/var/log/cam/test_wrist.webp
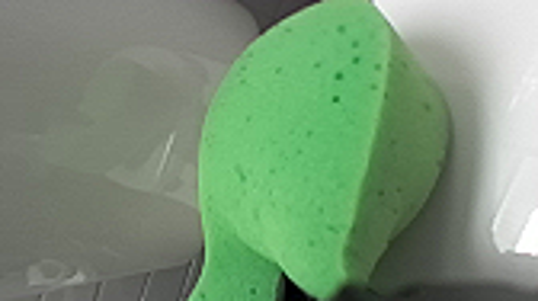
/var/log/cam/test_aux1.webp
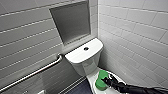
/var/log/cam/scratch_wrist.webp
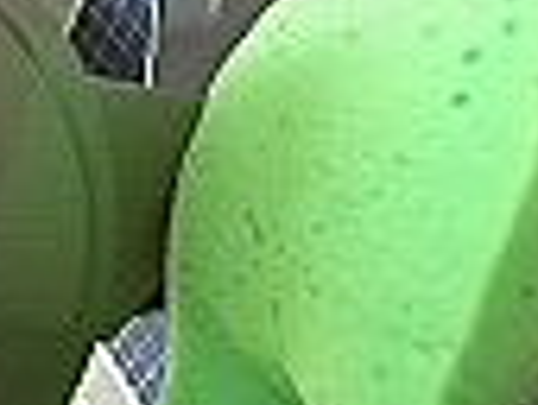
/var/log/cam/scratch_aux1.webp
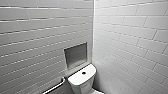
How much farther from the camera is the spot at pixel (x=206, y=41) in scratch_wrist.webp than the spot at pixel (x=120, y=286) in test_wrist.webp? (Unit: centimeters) 8.8 centimetres
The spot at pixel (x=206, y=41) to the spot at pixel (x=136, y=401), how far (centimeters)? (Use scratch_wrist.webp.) 84.0 centimetres
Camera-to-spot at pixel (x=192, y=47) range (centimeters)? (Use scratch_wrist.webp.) 60.3 centimetres
